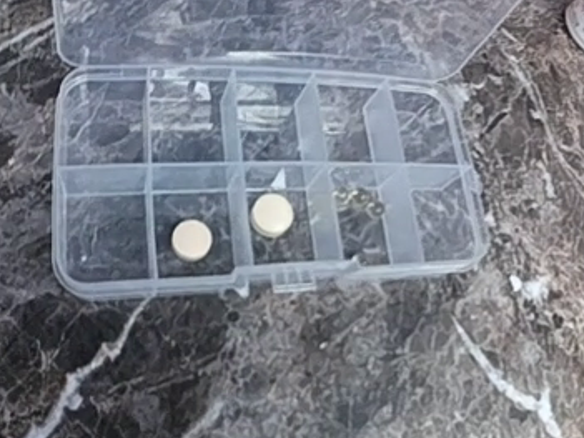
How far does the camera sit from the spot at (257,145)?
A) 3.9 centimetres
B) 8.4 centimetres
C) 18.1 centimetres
C

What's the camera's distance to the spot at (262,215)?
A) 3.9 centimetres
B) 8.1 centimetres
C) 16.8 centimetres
C

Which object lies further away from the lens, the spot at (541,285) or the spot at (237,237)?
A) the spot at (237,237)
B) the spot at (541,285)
B

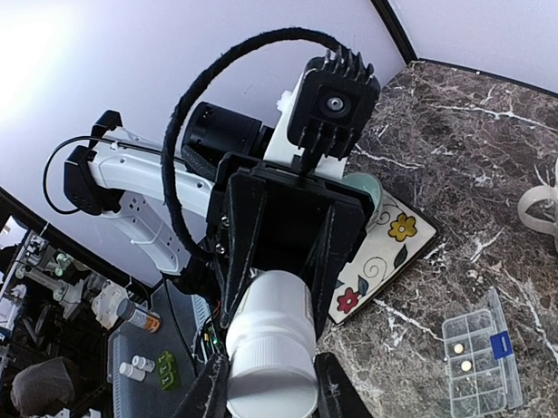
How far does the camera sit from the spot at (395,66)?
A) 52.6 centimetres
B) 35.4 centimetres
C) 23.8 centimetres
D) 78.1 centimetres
D

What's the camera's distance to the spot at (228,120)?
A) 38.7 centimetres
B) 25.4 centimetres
B

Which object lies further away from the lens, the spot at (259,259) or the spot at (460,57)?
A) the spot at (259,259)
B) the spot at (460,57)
B

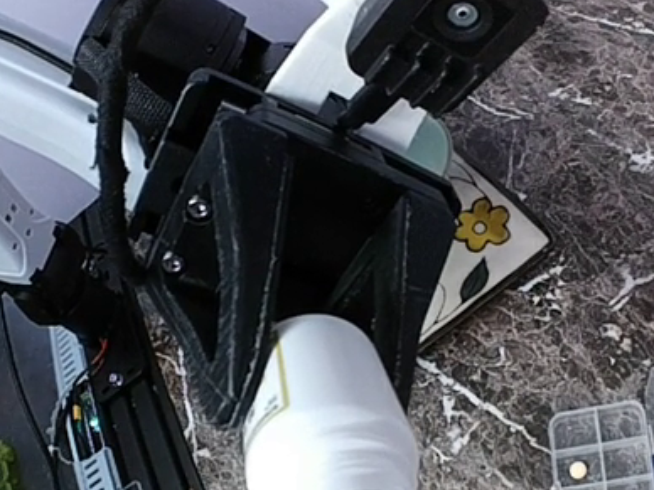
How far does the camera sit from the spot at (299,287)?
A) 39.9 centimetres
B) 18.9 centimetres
B

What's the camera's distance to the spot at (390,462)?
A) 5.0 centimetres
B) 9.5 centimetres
B

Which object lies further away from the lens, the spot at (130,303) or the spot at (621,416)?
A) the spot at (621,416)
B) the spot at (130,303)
B

